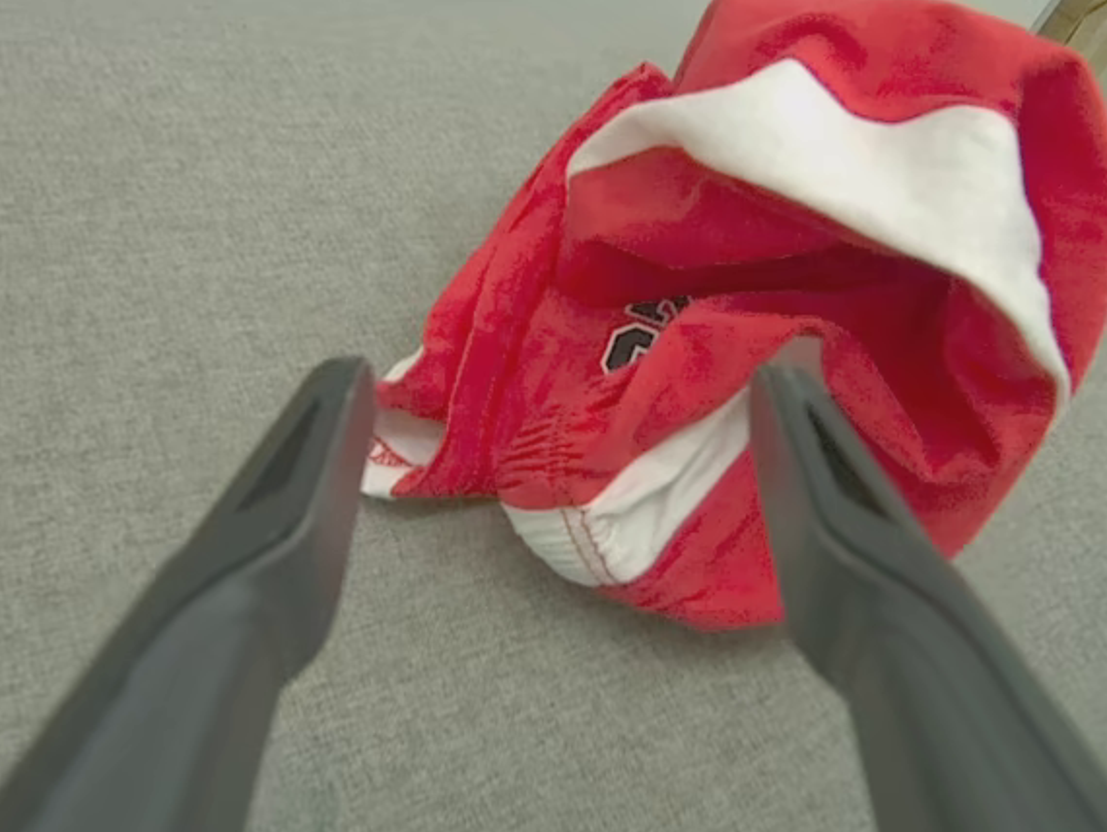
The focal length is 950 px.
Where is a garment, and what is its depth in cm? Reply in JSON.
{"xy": [843, 191], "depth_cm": 17.2}
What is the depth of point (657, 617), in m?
0.214
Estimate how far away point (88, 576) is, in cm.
17.6
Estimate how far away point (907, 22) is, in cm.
19.4
